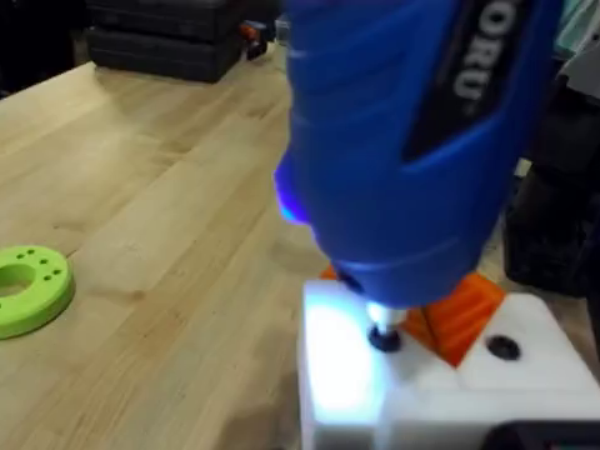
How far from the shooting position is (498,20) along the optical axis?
0.093 m

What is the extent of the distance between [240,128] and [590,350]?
1.584 ft

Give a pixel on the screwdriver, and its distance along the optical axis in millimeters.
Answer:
(411, 138), 100 millimeters

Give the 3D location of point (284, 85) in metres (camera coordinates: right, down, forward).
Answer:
(-0.028, -0.244, 0.799)

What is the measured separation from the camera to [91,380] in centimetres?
31.0

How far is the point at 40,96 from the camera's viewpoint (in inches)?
26.60

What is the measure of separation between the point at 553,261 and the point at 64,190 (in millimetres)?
504

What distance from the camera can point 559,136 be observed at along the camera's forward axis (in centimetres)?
39.6

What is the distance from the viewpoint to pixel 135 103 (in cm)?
68.3

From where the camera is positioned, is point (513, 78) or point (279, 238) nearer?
point (513, 78)

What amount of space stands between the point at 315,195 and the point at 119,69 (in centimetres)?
78.8

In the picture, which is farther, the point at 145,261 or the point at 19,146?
the point at 19,146

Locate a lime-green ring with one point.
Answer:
(9, 291)

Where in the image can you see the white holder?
(450, 388)

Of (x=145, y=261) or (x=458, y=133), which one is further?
(x=145, y=261)

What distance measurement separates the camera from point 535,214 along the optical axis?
0.458 m

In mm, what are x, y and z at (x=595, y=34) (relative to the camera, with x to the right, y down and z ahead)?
(227, -147, 360)

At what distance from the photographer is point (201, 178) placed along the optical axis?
0.531 metres

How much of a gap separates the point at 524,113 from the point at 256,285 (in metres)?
0.319

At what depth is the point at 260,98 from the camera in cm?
74.2
